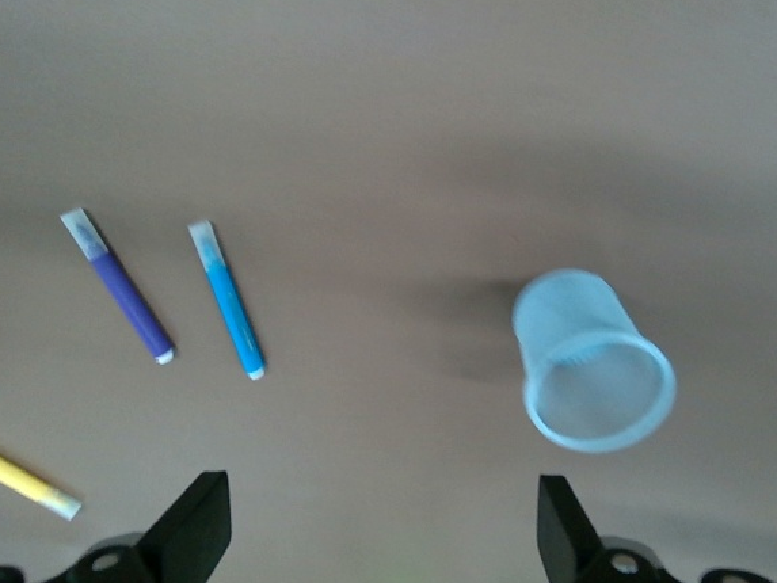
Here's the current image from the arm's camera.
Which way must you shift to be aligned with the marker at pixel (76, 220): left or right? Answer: left
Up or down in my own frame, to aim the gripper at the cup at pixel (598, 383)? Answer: down
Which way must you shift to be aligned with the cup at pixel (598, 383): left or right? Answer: right
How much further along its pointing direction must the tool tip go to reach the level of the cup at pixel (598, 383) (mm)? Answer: 225
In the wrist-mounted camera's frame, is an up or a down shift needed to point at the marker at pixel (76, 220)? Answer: up
